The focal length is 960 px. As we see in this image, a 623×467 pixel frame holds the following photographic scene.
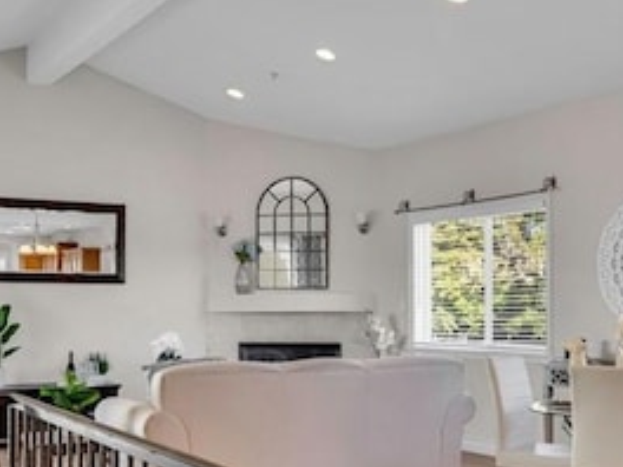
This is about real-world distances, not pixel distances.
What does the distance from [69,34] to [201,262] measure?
8.85 feet

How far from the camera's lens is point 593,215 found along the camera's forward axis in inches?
269

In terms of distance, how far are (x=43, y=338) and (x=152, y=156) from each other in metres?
1.95

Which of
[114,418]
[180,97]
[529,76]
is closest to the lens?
[114,418]

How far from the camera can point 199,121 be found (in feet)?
30.4

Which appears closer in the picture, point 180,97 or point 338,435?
point 338,435

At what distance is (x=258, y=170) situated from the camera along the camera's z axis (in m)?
9.37

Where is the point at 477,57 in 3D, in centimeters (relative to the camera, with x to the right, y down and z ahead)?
(115, -120, 666)

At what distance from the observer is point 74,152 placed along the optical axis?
343 inches

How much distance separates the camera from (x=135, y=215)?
8921 millimetres

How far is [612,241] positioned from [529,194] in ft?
3.10

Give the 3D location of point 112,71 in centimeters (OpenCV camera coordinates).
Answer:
(-180, -146, 886)

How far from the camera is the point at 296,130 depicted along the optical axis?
9247mm

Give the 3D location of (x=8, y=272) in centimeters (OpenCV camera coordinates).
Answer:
(-260, 34, 830)

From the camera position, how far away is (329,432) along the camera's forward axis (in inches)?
215

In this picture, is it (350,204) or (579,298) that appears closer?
(579,298)

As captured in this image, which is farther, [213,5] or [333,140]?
[333,140]

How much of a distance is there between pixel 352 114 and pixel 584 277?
2.62 meters

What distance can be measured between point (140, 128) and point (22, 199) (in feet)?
4.20

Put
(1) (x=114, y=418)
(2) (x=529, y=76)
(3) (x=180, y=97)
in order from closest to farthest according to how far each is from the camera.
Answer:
1. (1) (x=114, y=418)
2. (2) (x=529, y=76)
3. (3) (x=180, y=97)

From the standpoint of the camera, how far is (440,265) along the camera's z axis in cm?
861

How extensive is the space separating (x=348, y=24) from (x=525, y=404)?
286cm

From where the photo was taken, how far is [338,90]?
26.2 feet
